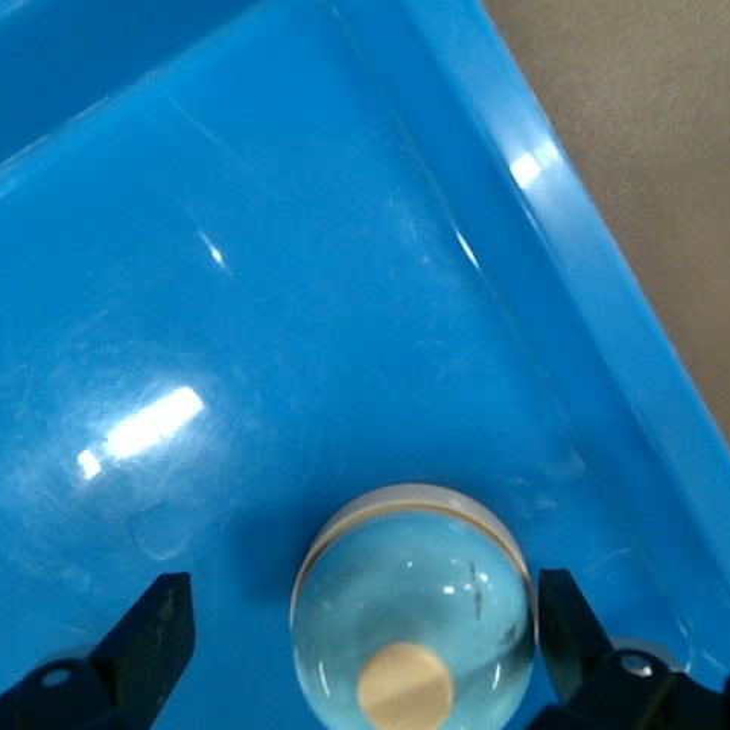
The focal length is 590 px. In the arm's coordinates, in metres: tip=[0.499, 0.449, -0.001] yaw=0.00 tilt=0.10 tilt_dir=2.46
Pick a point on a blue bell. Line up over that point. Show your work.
Blue bell: at (417, 607)
Spot straight below the gripper: (364, 581)
Offset right in the image ≈ 0.017 m
Offset up in the image ≈ 0.009 m, ignoring height (the point only appears below the landing spot because of the viewpoint)
Image right, in the arm's axes = (cos(yaw), sin(yaw)) = (cos(0.00), sin(0.00)) = (1.000, 0.000)
Image up, in the arm's axes = (-sin(yaw), cos(yaw)) = (0.000, 1.000)
Move = offset right × image right + offset up × image up = 0.017 × (1.000, 0.000) + 0.009 × (0.000, 1.000) = (0.017, 0.009) m
Target = tip + move = (0.499, 0.449) + (0.017, 0.009) = (0.516, 0.458) m
Length of the move = √(0.017² + 0.009²) = 0.019 m
Lined up before moving (within 0.02 m)? 0.019 < 0.02, so yes
